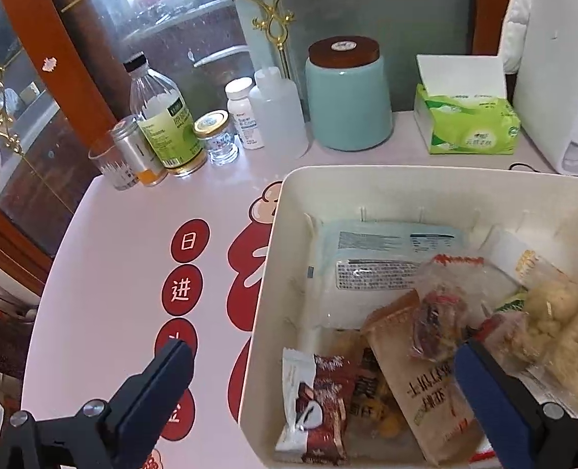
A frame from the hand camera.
> which is deeper the spot at (290, 212) or the spot at (51, 242)
Use a full sentence.
Seen from the camera, of the spot at (290, 212) and the spot at (51, 242) the further one is the spot at (51, 242).
> which is deeper the spot at (192, 68) or the spot at (439, 446)
Use a full sentence.
Seen from the camera, of the spot at (192, 68) and the spot at (439, 446) the further one is the spot at (192, 68).
> which is deeper the spot at (365, 10) or the spot at (453, 264)
Use a full sentence.
Seen from the camera, of the spot at (365, 10) and the spot at (453, 264) the further one is the spot at (365, 10).
